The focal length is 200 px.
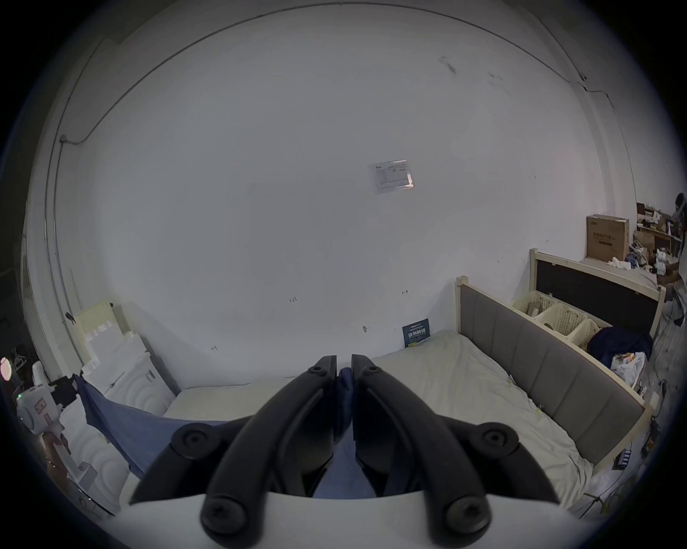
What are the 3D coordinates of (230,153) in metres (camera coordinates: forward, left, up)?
(0.857, 0.606, 0.655)

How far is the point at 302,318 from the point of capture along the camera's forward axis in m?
1.091

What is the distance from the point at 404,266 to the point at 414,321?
1.152 ft

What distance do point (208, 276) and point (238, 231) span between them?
0.319 m

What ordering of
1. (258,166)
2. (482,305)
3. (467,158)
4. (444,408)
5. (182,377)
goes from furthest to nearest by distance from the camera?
(182,377), (467,158), (258,166), (482,305), (444,408)

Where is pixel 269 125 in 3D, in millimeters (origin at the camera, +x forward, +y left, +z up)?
(844, 391, 791)

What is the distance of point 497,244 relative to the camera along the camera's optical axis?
1106 millimetres

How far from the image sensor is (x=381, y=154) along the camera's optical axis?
93.5 centimetres

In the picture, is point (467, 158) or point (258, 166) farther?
point (467, 158)

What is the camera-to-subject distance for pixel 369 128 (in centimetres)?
89.6

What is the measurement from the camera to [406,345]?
1188mm

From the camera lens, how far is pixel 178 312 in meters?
1.020

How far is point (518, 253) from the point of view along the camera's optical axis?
1140 mm

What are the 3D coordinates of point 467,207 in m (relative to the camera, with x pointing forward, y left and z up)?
(1.034, -0.747, 0.408)

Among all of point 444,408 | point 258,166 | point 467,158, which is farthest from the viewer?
point 467,158

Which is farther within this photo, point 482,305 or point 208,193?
point 208,193

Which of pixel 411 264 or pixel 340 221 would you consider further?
pixel 411 264

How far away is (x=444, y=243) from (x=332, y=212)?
2.150 ft

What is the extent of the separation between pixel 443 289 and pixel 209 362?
1.603m

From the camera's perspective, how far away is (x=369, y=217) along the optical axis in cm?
100.5

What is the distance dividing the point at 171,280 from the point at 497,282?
2.167 m

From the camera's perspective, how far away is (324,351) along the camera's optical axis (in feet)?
3.761

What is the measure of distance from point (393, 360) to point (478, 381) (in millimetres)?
496
